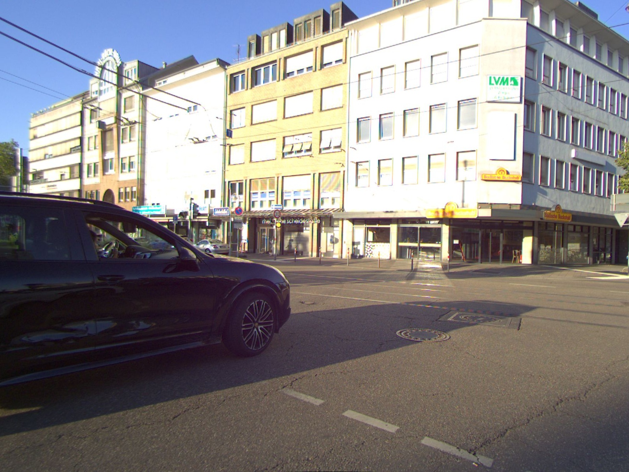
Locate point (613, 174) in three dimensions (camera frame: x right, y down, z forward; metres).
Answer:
(23.23, -4.63, 28.99)

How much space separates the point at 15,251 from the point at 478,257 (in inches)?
952

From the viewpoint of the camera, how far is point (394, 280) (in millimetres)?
12886

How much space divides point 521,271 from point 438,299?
12213mm

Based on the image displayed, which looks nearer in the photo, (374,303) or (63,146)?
(374,303)

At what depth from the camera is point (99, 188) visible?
48.7m

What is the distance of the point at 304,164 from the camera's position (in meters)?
30.6

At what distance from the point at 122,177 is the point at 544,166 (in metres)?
42.6

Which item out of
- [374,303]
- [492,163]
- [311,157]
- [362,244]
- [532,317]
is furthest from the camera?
[311,157]

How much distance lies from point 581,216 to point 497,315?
21.0m

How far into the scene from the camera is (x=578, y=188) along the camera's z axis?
26350 millimetres

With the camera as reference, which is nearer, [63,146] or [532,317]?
[532,317]

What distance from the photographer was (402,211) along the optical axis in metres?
23.7

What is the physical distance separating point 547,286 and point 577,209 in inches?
705

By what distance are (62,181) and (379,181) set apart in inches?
1901

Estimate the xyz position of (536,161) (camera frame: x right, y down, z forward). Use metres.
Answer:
(13.88, -4.51, 23.61)

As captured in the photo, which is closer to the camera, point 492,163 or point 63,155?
point 492,163

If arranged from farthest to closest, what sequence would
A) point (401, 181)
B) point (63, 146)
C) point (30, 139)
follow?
point (30, 139), point (63, 146), point (401, 181)

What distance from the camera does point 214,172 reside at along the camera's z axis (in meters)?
37.1

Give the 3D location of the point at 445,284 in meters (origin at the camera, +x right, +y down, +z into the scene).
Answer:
(4.15, 1.47, 12.02)

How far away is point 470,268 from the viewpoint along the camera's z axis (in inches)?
778

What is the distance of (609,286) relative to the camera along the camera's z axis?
12.8 metres

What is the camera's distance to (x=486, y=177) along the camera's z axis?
22474 millimetres
